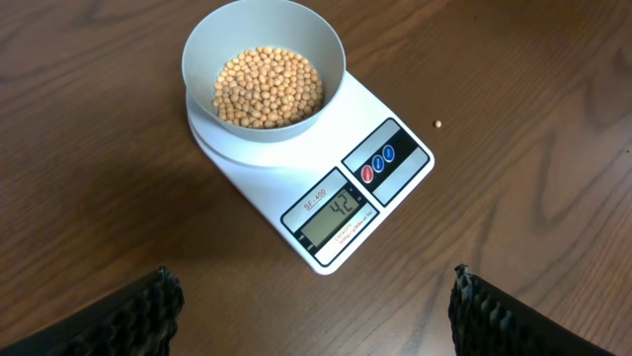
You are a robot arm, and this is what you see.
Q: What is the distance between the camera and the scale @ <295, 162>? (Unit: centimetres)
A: Roughly 27.5 cm.
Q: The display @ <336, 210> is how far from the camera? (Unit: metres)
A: Roughly 0.270 m.
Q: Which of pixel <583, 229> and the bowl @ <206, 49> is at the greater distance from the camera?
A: Pixel <583, 229>.
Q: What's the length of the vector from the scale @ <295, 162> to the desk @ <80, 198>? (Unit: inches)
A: Roughly 7.4 in.
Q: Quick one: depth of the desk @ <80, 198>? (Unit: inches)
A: Roughly 10.8 in.
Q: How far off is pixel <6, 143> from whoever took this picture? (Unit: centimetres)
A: Roughly 28.5 cm.
